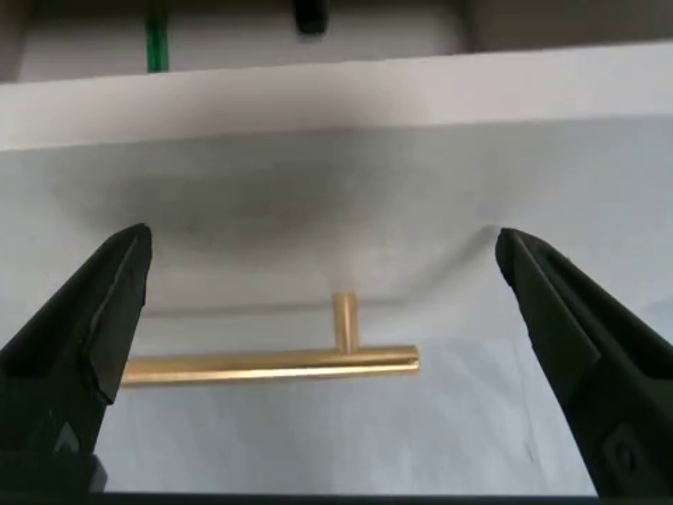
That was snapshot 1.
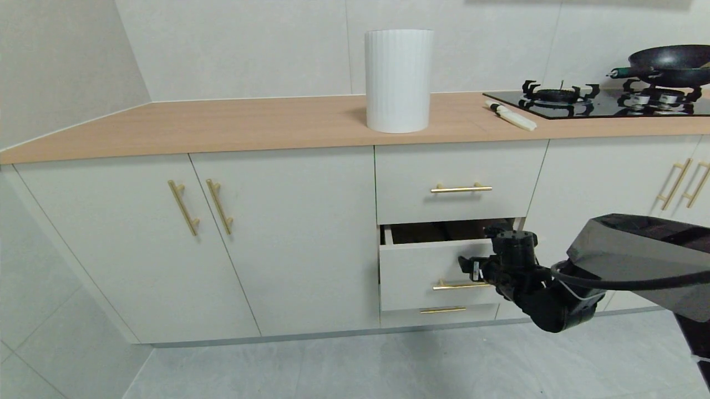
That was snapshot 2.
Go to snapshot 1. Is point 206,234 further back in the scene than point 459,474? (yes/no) No.
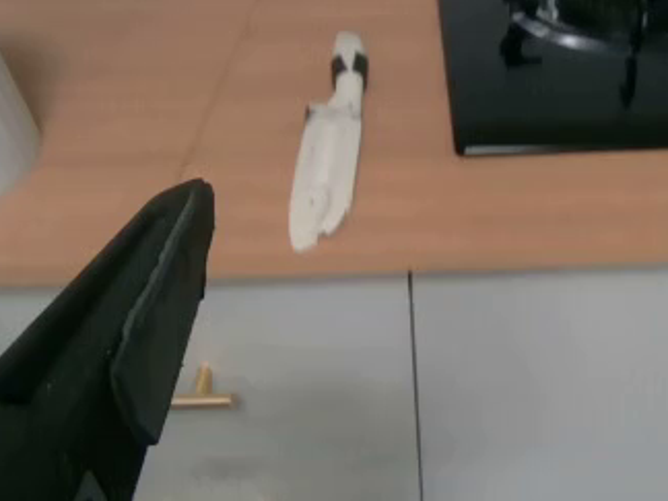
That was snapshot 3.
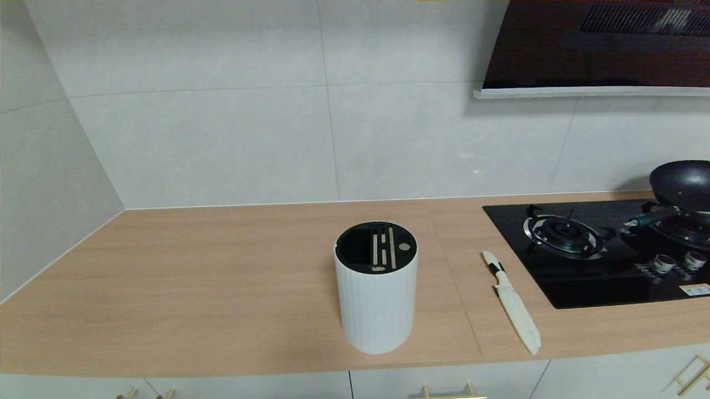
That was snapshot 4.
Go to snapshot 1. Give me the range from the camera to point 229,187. 0.117m.
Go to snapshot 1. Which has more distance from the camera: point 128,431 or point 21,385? Point 128,431.
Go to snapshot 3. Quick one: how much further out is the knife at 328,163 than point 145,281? 0.346m.
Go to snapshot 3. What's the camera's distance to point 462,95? 0.510m.
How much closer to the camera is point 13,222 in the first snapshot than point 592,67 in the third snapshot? 0.409m.
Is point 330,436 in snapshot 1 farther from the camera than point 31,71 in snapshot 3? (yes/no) No.
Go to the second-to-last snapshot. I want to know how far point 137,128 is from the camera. 0.513m.
